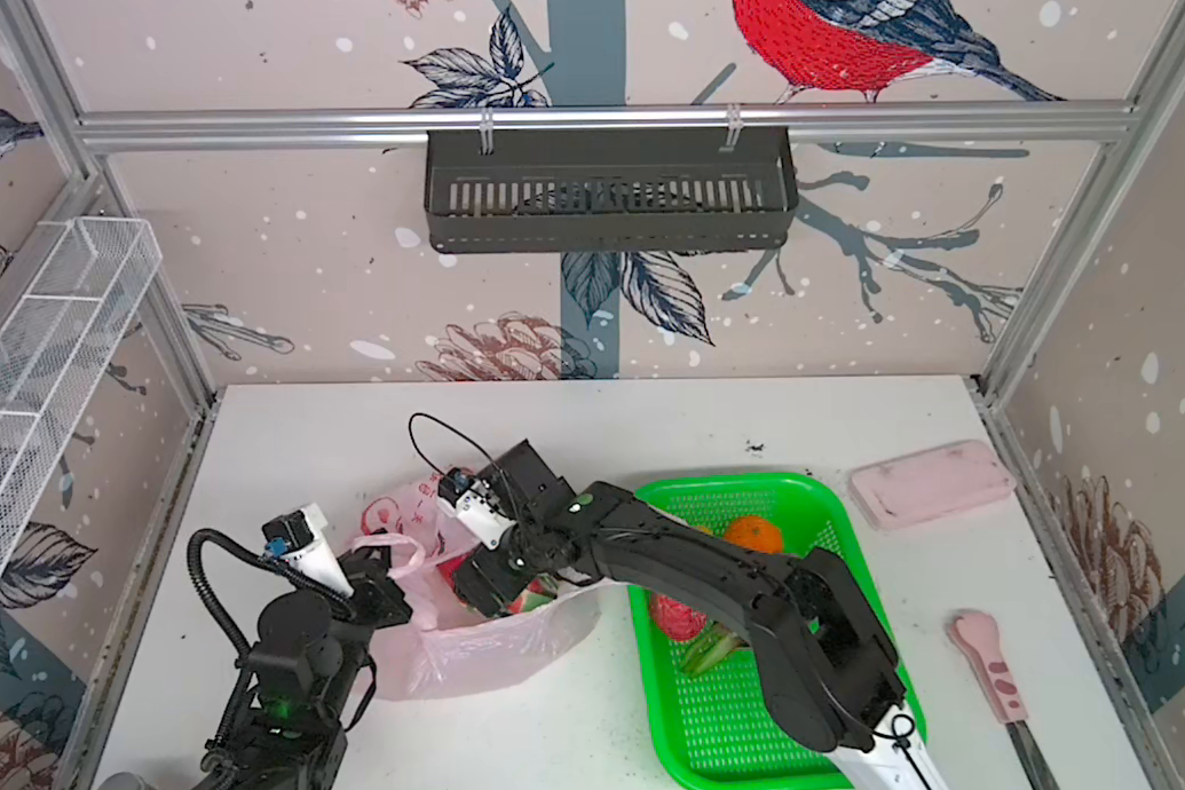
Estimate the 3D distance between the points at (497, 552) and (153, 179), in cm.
64.0
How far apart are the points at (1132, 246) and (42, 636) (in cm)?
136.3
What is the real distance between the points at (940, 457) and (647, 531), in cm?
62.0
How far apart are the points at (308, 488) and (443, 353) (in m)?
0.284
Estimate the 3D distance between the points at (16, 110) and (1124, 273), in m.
1.278
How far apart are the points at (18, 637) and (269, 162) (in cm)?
61.5
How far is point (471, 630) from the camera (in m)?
0.833
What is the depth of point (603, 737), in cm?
89.9
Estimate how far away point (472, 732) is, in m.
0.901
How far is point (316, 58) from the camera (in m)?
0.934
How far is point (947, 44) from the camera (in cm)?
93.0
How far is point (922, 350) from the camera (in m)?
1.248
